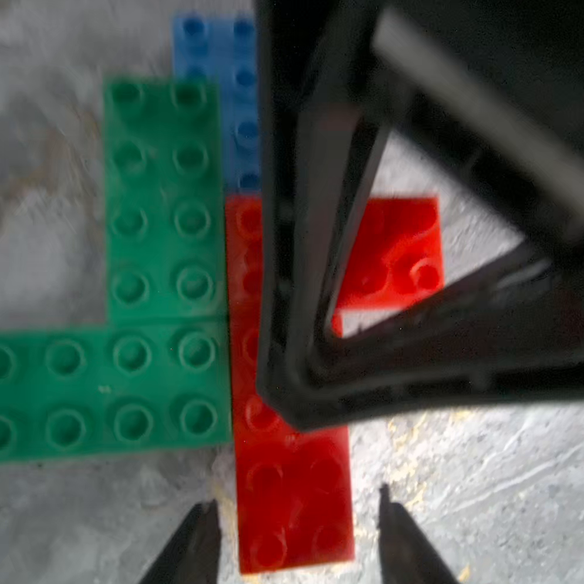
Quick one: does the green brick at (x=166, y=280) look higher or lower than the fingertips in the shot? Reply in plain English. In the shot, the green brick at (x=166, y=280) appears higher than the fingertips.
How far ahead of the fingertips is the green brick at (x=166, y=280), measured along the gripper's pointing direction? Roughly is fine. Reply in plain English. Roughly 3 centimeters ahead of the tips.
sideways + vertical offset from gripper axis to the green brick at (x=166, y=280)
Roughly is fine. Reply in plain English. Move 4 centimeters to the left and 5 centimeters up.
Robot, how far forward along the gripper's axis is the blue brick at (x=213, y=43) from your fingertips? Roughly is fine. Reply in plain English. The blue brick at (x=213, y=43) is 9 centimeters ahead.
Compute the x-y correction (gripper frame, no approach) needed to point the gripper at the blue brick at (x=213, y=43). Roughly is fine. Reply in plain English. To line the gripper up with the blue brick at (x=213, y=43) in its own frame, it should move 3 centimeters to the left and 10 centimeters up.
